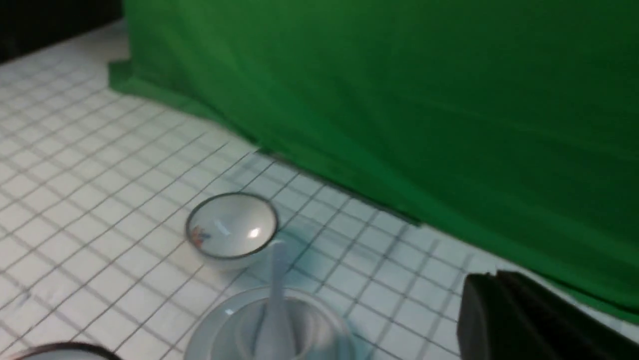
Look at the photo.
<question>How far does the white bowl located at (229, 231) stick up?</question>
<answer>54 mm</answer>
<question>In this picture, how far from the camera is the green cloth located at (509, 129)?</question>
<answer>532 mm</answer>
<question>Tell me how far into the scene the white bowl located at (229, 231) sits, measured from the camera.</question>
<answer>583 mm</answer>
